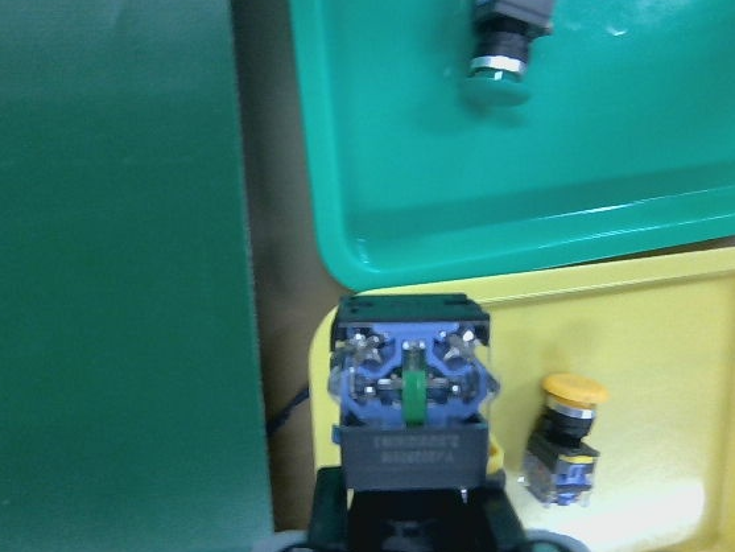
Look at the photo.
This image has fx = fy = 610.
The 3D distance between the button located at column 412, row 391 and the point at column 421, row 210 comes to 9.0 inches.
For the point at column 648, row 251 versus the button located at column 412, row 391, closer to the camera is the button located at column 412, row 391.
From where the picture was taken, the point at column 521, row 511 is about 16.2 inches away.
